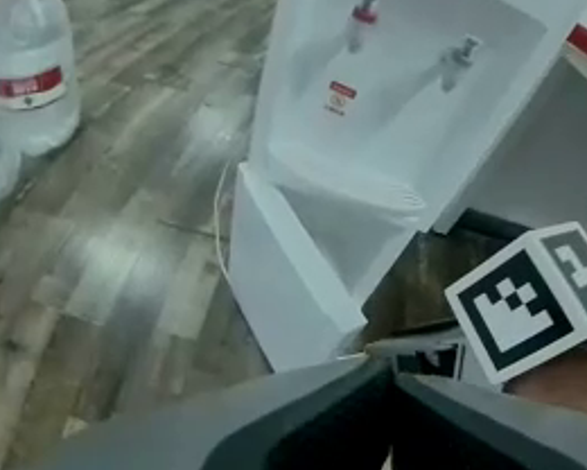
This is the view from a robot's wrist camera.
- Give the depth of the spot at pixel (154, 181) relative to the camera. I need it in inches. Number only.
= 38.7
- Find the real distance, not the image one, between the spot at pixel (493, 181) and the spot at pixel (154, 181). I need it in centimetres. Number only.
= 99.7
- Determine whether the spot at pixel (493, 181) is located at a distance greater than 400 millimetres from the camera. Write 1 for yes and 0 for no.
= 1
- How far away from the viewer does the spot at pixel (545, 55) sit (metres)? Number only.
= 0.264
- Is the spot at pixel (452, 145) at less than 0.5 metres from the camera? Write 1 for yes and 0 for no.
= 1
